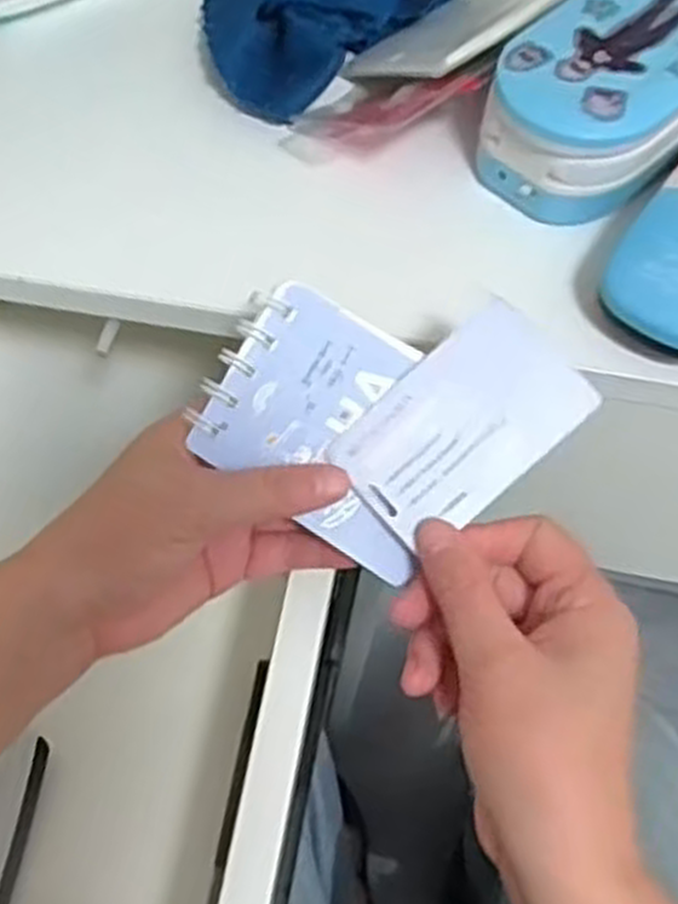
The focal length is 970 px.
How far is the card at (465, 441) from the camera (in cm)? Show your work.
Opposite edges: (371, 508), (553, 345)
True size ≈ 8.8 cm
Size in the image = sqrt((553 - 371)^2 + (508 - 345)^2) = 244 px
Distance from the camera = focal length * true size / size in the image = 970 * 8.8 / 244 = 35.0 cm
